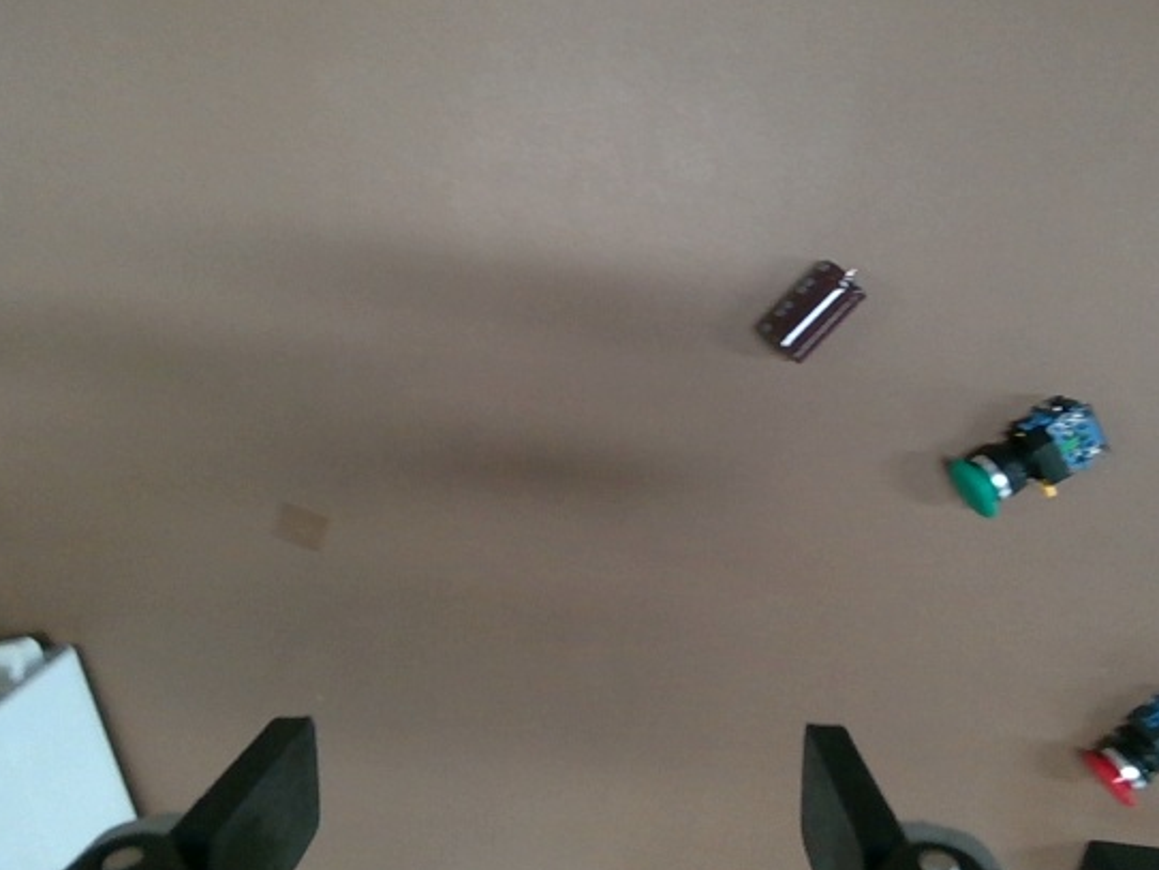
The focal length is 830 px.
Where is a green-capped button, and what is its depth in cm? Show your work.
Position in the image: (1023, 460)
Edge pixels: (965, 499), (1096, 417)
Size in the image = sqrt((1096 - 965)^2 + (499 - 417)^2) = 155 px
Actual size: about 8.3 cm
Distance = focal length * actual size / size in the image = 830 * 8.3 / 155 = 44.4 cm
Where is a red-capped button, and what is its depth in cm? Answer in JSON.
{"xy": [1151, 744], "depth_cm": 52.1}
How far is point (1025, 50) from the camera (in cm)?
42.8
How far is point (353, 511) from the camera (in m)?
0.49
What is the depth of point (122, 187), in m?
0.44
